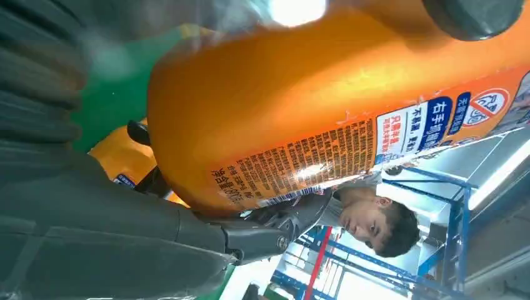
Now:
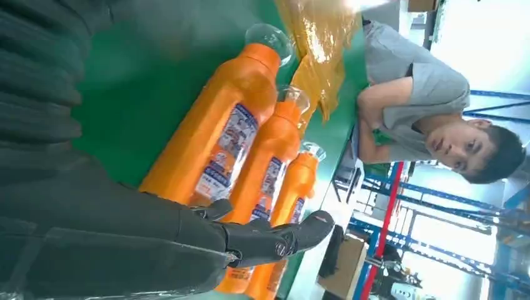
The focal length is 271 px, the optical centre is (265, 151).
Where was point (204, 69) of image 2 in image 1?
[100, 130]
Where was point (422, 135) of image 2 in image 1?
[341, 203]
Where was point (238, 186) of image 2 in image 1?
hidden
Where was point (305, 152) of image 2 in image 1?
hidden
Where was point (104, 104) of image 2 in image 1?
out of view
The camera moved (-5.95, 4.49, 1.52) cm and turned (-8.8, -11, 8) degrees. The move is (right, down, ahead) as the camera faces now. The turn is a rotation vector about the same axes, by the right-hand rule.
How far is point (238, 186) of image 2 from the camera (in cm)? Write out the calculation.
Same point in image 1: hidden, so can't triangulate
Estimated depth ≈ 33.9 cm
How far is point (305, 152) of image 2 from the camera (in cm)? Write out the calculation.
Same point in image 1: hidden, so can't triangulate
Estimated depth ≈ 52.4 cm
